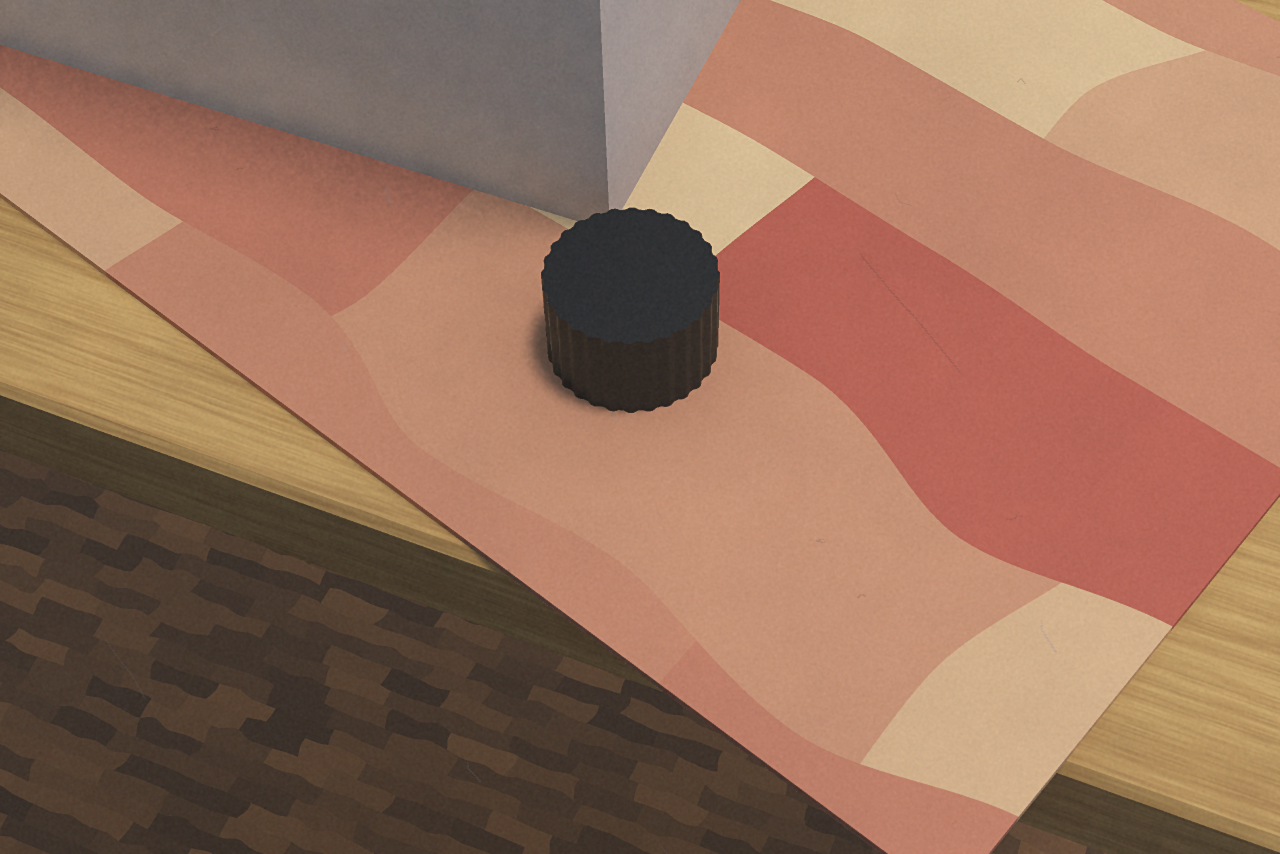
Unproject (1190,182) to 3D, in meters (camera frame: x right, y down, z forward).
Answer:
(0.123, -0.054, 0.455)

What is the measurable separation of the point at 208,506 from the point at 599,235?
10.1cm

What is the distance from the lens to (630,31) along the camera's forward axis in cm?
42.0

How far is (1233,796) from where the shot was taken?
0.37 metres

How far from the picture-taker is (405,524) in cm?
40.8

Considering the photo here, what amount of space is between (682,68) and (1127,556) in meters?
0.15

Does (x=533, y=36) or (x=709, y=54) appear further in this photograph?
(x=709, y=54)

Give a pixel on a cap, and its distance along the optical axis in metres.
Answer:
[631, 309], 0.407 metres

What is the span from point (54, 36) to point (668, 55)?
14.6 cm

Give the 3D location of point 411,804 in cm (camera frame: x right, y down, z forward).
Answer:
(-14.1, 23.4, 126.4)

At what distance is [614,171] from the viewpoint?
439mm

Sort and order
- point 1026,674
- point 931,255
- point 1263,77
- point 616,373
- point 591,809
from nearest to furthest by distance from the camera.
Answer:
point 1026,674
point 616,373
point 931,255
point 1263,77
point 591,809

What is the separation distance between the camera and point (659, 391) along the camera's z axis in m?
0.42

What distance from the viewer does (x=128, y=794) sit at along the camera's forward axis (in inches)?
50.05

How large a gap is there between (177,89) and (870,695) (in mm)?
218

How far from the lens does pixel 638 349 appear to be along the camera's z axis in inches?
15.91

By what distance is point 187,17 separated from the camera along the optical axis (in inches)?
17.76

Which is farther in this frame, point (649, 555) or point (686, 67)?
point (686, 67)
